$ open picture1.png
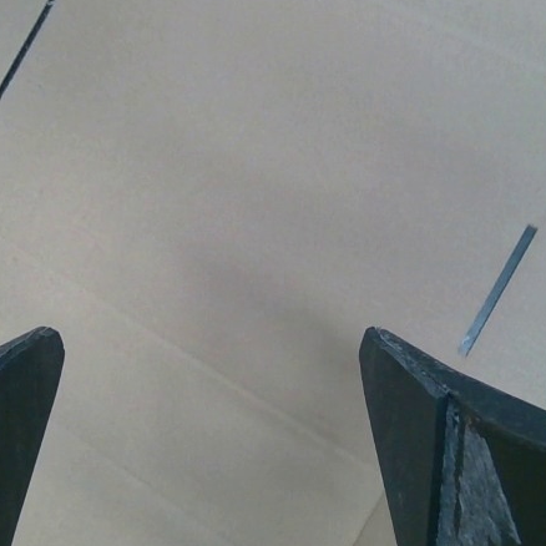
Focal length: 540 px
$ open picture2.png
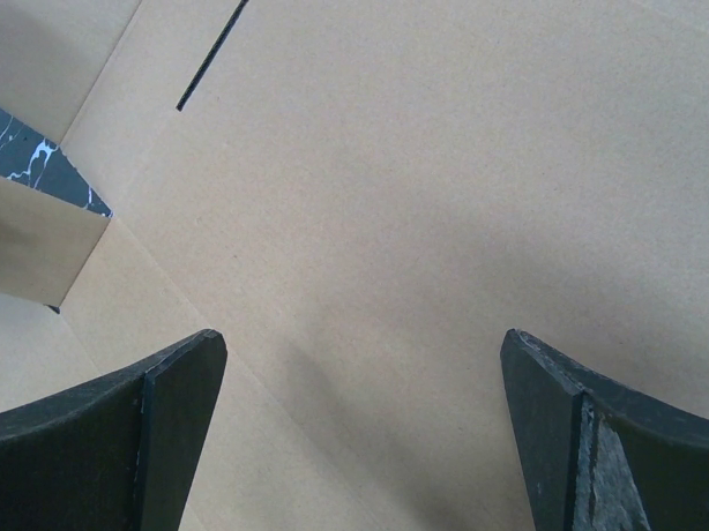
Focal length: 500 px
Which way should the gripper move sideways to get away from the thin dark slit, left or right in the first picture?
left
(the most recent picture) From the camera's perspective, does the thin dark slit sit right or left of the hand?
left
